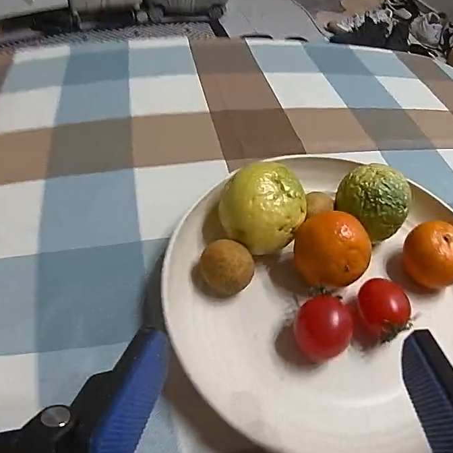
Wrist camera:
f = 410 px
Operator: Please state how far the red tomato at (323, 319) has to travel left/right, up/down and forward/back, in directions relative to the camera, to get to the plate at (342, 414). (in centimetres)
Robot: 1 cm right / 5 cm down / 0 cm back
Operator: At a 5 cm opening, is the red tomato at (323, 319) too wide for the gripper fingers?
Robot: no
